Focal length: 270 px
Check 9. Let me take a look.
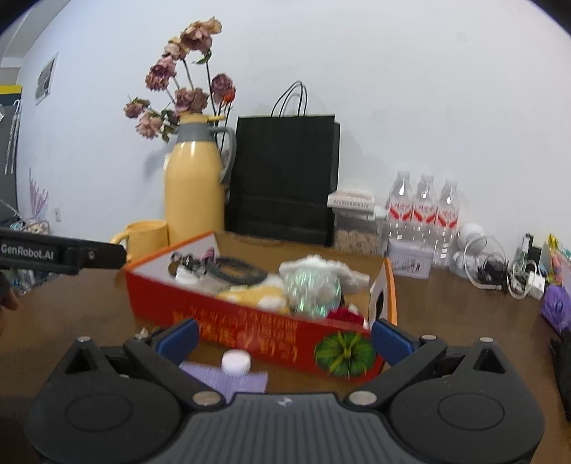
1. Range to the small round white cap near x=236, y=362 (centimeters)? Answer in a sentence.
That's 24.9 cm.
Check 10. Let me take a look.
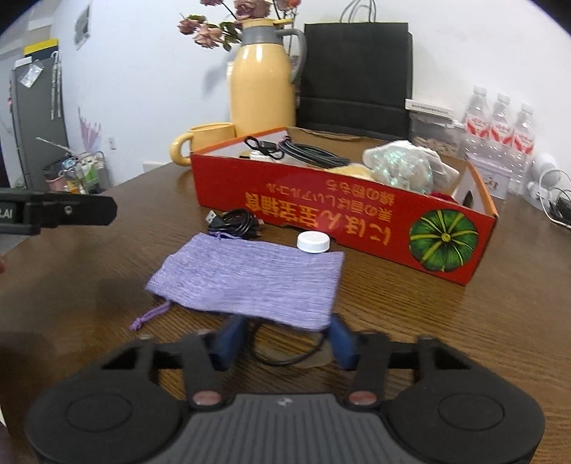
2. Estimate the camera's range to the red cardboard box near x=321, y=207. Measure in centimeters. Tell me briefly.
Approximately 23.7 cm.
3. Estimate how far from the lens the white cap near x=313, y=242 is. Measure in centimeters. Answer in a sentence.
I'd say 23.3 cm.
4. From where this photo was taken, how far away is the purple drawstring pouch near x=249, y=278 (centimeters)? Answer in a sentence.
I'd estimate 20.2 cm.
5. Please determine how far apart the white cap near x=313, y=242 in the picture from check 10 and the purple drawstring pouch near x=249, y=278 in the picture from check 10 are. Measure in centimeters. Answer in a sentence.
It's about 6.7 cm.
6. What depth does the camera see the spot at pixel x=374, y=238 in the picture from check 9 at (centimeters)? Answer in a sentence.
The spot at pixel x=374, y=238 in the picture from check 9 sits about 55.0 cm away.
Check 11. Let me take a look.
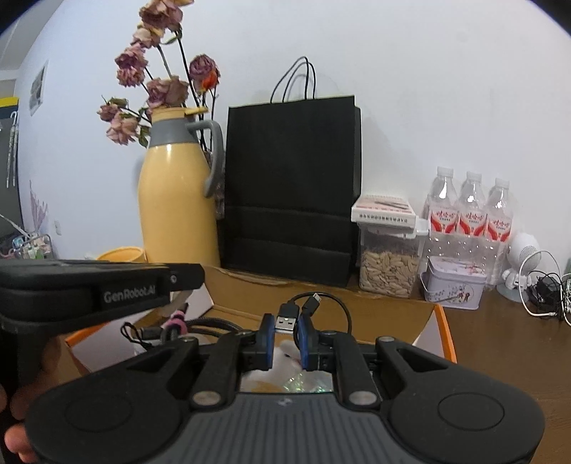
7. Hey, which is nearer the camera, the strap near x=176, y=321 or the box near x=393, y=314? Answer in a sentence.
The strap is in front.
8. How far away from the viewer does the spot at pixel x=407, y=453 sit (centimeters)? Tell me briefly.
Depth: 3.6 cm.
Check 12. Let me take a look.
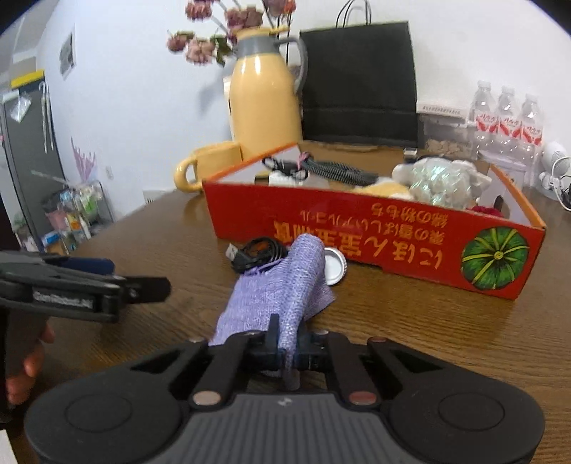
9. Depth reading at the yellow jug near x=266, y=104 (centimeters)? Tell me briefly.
Estimated at 43.0 cm.
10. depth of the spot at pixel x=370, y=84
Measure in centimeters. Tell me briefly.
Maybe 44.0 cm.
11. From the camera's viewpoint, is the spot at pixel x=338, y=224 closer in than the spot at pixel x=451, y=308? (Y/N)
N
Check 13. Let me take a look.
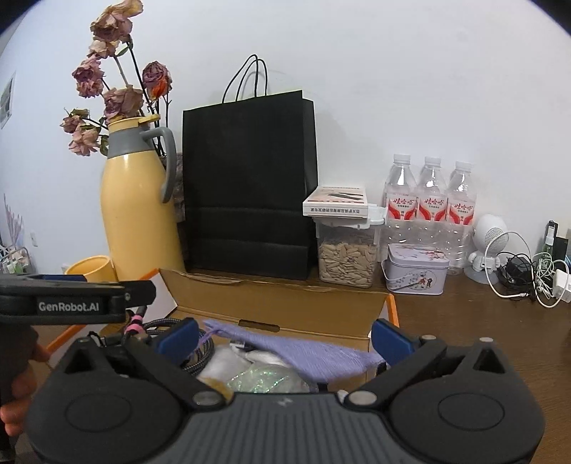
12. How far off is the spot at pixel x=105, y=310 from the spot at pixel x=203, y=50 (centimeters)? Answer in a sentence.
The distance is about 64.0 cm.
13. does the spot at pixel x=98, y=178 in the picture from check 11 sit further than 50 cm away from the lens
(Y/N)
Y
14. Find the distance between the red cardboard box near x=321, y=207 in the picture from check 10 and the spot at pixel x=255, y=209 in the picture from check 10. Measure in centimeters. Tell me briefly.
Best guess: 7.9 cm.
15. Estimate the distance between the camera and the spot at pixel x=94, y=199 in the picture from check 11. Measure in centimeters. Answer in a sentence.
I'd estimate 87.8 cm.
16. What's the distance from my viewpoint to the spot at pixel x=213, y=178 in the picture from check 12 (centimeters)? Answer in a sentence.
Its depth is about 27.8 cm.
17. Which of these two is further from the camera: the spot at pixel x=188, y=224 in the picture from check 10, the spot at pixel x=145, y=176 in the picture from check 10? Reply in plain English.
Looks like the spot at pixel x=145, y=176 in the picture from check 10.
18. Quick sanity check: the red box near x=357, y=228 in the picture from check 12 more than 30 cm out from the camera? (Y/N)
N
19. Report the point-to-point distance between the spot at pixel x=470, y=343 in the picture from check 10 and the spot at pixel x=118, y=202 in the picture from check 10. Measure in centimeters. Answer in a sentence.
That's roughly 49.3 cm.
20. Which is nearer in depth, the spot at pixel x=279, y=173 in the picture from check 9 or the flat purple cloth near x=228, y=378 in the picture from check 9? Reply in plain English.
The flat purple cloth near x=228, y=378 in the picture from check 9, by the look of it.
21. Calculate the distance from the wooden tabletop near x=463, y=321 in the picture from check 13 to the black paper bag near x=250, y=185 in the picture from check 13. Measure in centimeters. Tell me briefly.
About 41.9 cm.
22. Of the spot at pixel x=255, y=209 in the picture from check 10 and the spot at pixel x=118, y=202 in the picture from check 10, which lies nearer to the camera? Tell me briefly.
The spot at pixel x=255, y=209 in the picture from check 10.
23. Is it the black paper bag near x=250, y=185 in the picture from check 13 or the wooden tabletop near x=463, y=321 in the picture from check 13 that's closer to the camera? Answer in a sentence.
That's the wooden tabletop.
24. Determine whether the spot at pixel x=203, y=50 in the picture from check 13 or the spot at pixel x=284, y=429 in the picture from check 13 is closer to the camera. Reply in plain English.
Should be the spot at pixel x=284, y=429 in the picture from check 13.
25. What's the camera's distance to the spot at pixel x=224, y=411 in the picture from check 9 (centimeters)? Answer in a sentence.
I'd say 5.0 cm.
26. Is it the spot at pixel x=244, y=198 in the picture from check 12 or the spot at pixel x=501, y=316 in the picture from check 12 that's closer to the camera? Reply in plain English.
Should be the spot at pixel x=501, y=316 in the picture from check 12.
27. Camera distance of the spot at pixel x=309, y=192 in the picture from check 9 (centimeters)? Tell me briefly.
Somewhere near 58.0 cm.
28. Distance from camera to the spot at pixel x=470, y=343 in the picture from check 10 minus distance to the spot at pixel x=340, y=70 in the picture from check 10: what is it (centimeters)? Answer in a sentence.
Depth difference is -32.4 cm.
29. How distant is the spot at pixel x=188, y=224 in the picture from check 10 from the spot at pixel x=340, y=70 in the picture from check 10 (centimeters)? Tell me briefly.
Roughly 47.9 cm in a straight line.
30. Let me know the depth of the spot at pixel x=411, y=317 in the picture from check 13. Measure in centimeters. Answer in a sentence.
The camera is 35.6 cm from the spot at pixel x=411, y=317 in the picture from check 13.
